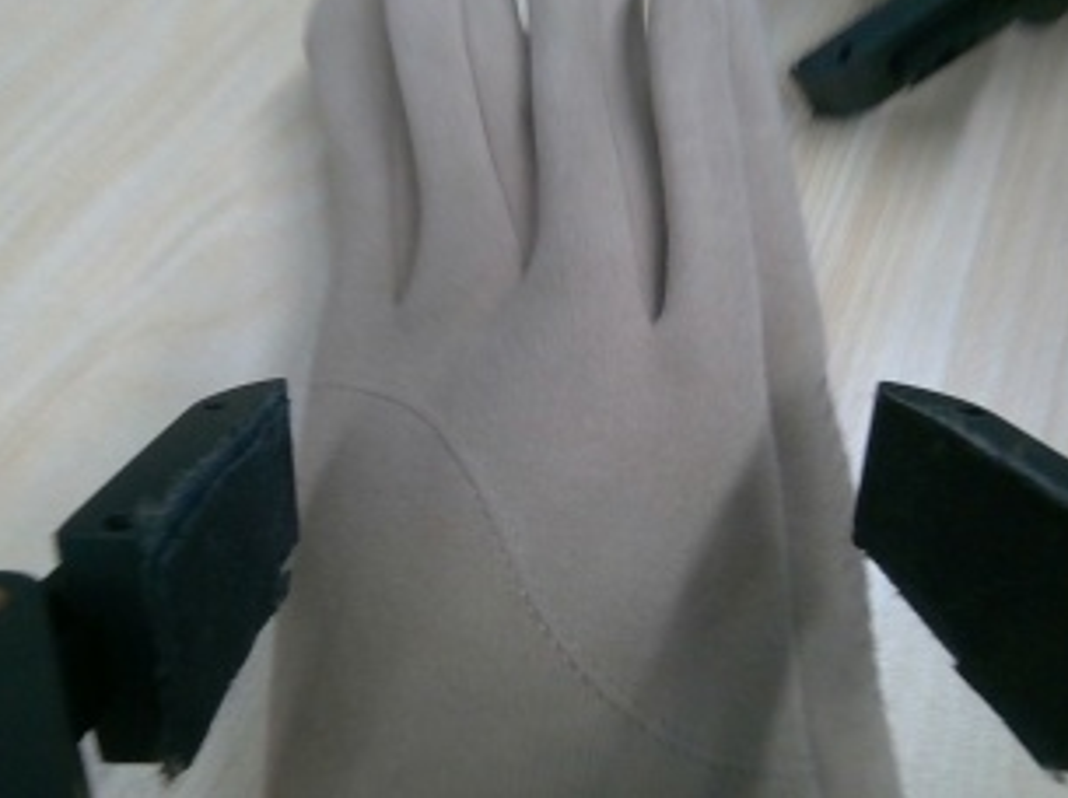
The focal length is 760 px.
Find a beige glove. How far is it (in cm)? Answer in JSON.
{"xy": [576, 614], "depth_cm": 11.8}
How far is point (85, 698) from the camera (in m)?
0.065
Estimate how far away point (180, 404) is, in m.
0.143
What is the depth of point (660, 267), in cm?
16.4
